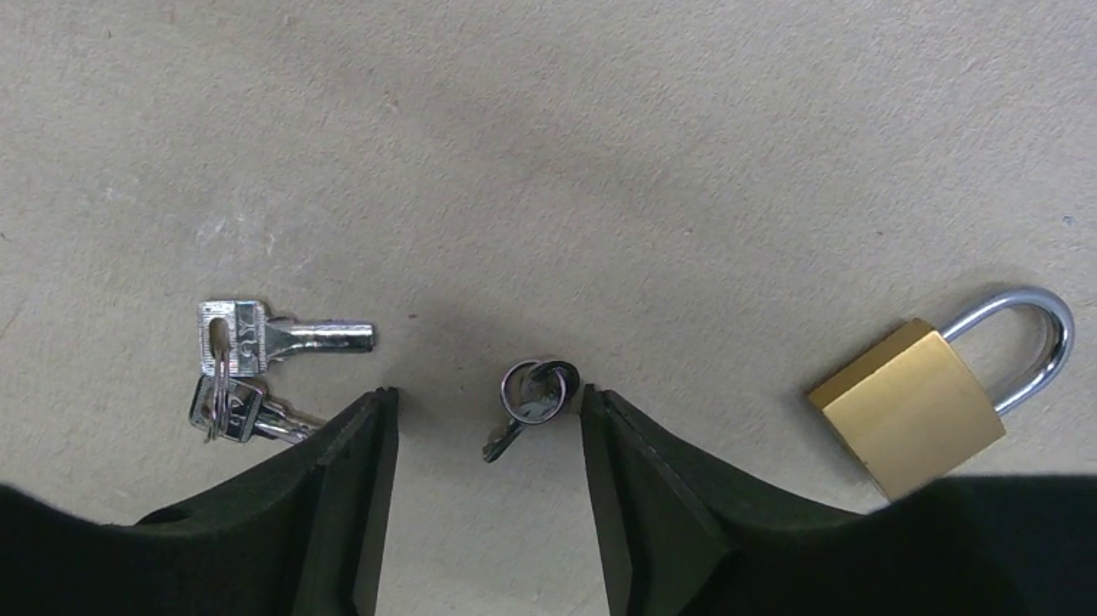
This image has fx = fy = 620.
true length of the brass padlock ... 5.8 centimeters
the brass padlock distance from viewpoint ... 14.1 centimeters
